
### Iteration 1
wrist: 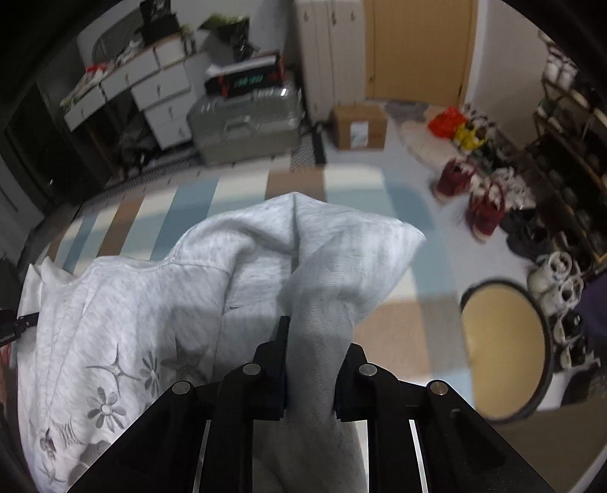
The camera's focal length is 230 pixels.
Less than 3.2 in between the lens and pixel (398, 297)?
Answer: nope

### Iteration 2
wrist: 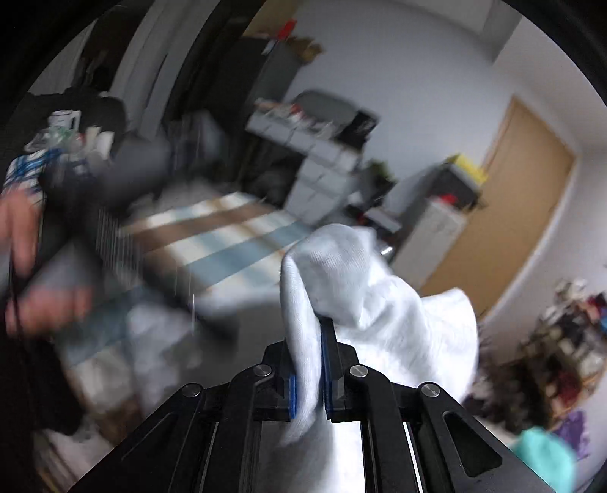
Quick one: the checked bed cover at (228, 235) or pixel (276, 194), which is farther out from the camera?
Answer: pixel (276, 194)
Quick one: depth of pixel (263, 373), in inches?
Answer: about 3.0 in
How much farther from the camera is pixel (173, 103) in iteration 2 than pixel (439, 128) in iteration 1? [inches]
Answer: 34.1 in
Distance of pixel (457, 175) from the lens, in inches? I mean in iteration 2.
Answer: about 51.4 in

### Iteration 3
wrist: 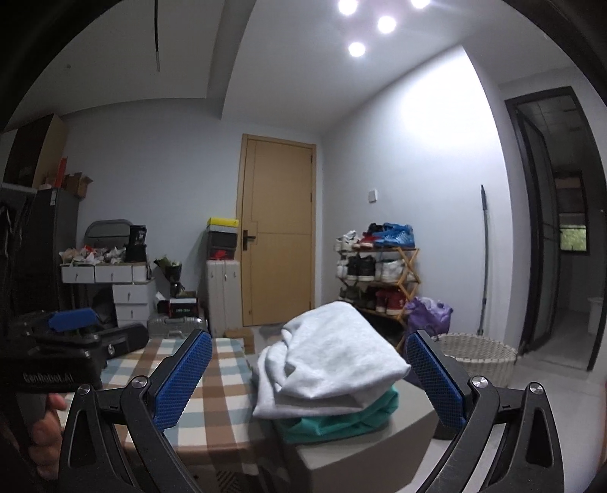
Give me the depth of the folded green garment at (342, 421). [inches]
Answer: about 12.5 in
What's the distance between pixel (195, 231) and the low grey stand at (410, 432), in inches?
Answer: about 91.4 in
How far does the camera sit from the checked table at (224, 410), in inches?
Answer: about 16.1 in
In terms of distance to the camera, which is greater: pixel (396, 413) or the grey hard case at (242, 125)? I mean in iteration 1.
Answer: the grey hard case at (242, 125)
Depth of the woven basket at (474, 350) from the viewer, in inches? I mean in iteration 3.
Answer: about 36.1 in
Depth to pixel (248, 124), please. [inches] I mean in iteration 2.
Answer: about 64.0 in
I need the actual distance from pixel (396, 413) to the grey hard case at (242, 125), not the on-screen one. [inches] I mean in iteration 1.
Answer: about 38.8 in
